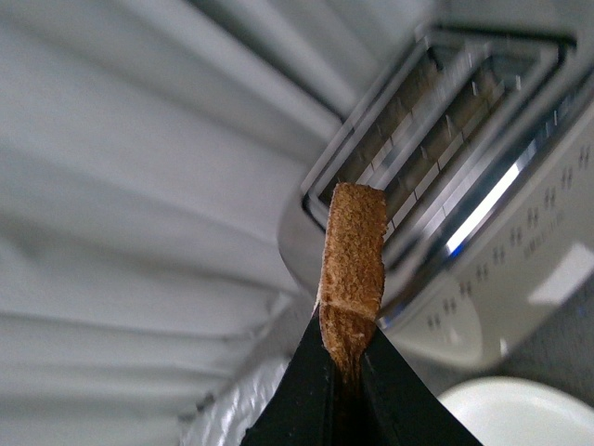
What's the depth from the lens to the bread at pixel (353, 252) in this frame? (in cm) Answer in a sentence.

The range from the camera to the bread at pixel (353, 252) is 8.6 centimeters.

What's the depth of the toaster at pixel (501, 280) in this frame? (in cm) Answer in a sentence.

The range from the camera to the toaster at pixel (501, 280) is 21.9 centimeters.

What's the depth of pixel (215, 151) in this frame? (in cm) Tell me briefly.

The range from the camera to pixel (215, 151) is 36.8 centimeters.

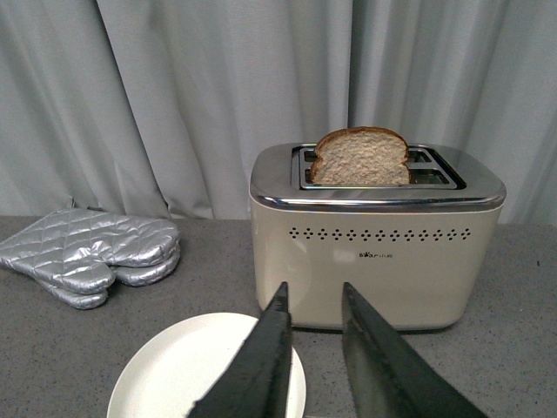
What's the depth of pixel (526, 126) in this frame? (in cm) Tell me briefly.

The range from the camera to pixel (526, 126) is 51.3 centimeters.

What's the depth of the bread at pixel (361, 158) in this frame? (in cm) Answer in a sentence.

The range from the camera to the bread at pixel (361, 158) is 34.1 centimeters.

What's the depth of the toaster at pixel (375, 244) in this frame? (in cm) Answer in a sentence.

The range from the camera to the toaster at pixel (375, 244) is 32.6 centimeters.

